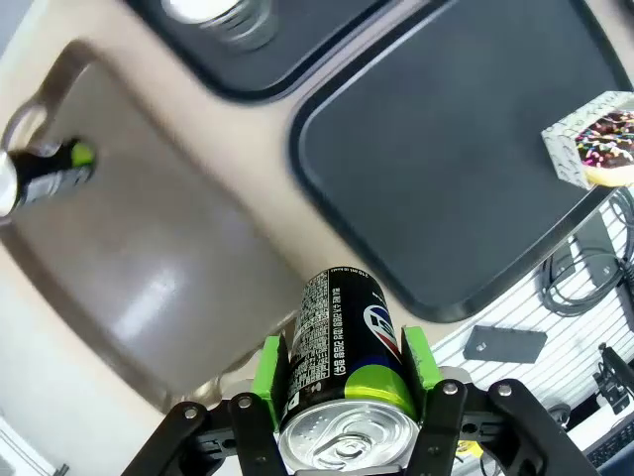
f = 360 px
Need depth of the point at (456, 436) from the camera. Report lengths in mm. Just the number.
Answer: 72
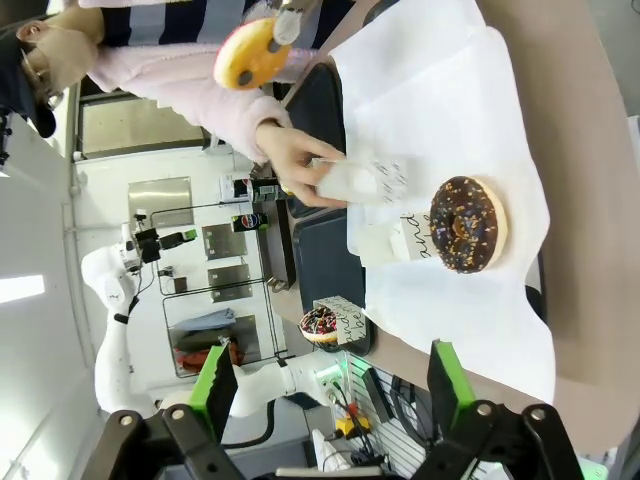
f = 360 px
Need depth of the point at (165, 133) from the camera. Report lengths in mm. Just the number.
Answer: 3073
